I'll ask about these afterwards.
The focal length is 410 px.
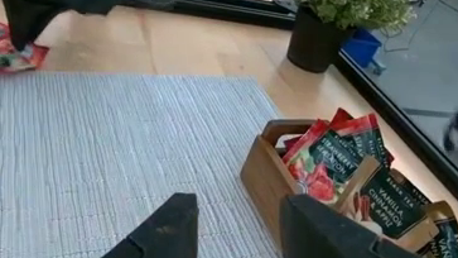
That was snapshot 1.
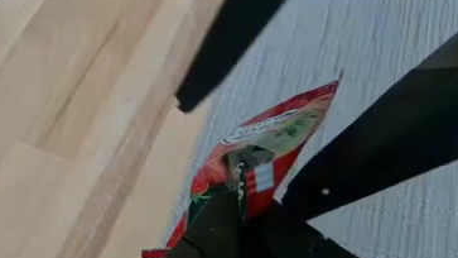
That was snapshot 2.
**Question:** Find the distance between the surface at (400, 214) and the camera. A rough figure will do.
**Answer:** around 10 in

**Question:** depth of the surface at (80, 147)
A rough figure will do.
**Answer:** around 11 in

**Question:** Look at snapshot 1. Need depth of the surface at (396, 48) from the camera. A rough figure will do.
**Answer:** around 128 in

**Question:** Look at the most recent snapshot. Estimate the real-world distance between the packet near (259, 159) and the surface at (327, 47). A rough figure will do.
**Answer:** around 8 in

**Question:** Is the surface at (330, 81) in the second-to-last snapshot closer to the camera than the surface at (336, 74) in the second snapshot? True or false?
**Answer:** false

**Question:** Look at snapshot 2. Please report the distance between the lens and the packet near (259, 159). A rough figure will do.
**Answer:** around 4 in

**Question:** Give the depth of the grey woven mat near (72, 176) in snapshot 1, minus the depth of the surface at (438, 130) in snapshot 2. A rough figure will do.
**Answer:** 9 in

